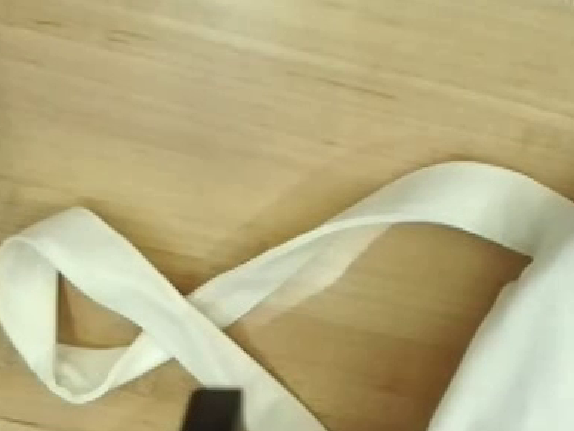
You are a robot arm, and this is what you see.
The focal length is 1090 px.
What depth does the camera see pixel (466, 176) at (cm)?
About 35.7 centimeters.
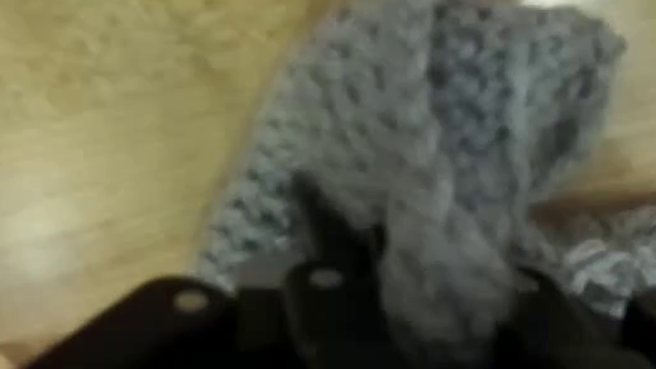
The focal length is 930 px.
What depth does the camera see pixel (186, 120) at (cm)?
About 17.0 centimeters.
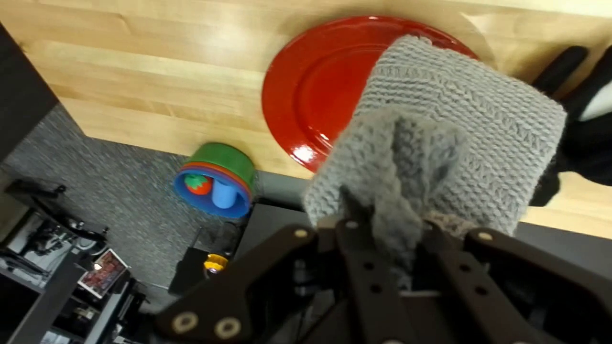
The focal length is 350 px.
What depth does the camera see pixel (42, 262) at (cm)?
About 411.4 centimeters.
